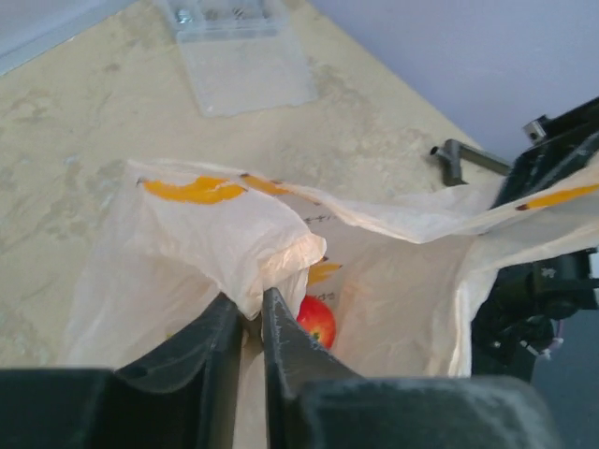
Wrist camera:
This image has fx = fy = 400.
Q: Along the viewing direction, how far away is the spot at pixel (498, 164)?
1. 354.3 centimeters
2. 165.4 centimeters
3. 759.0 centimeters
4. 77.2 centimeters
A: 4. 77.2 centimeters
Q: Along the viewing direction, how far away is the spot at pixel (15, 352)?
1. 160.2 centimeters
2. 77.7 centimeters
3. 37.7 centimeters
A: 3. 37.7 centimeters
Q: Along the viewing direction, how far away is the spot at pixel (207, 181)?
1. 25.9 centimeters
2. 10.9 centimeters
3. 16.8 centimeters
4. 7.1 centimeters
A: 3. 16.8 centimeters
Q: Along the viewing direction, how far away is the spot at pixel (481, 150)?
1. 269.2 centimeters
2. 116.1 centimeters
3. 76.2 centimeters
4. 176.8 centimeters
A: 3. 76.2 centimeters
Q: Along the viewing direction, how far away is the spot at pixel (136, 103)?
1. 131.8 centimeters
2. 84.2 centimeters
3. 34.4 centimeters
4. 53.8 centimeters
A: 4. 53.8 centimeters
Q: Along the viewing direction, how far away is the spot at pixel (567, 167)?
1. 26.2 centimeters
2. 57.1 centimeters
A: 1. 26.2 centimeters
